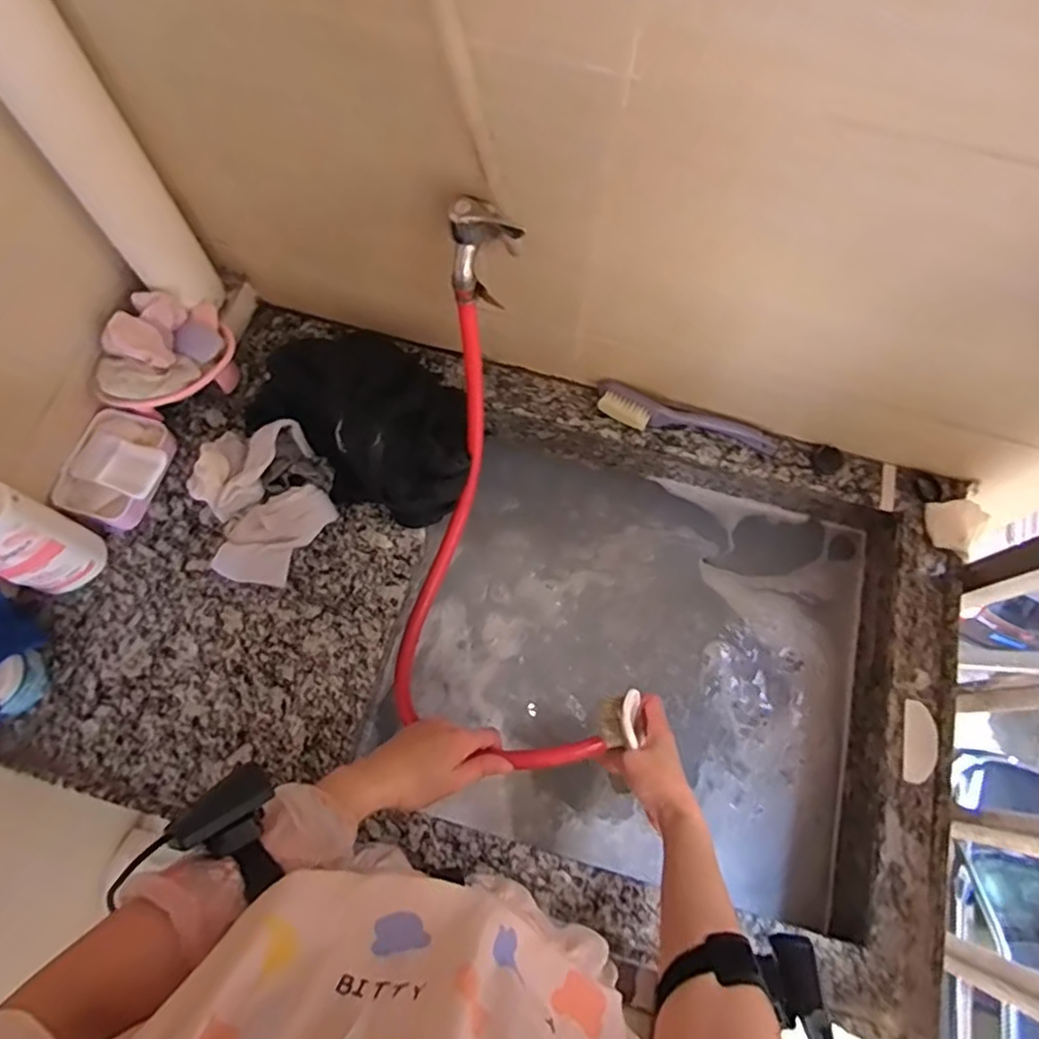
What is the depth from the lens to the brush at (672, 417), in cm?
80.2
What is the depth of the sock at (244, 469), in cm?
75.1
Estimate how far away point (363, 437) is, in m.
0.72
